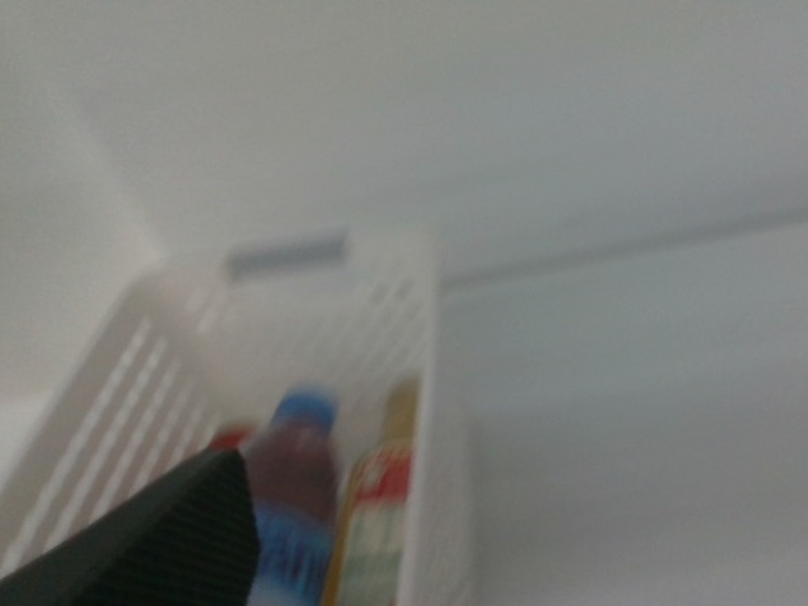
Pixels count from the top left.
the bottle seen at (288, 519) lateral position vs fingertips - Left 10.7 cm
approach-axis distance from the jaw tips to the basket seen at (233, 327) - 34.0 cm
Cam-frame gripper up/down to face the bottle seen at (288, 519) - Down
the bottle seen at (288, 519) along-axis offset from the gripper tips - 18.7 cm
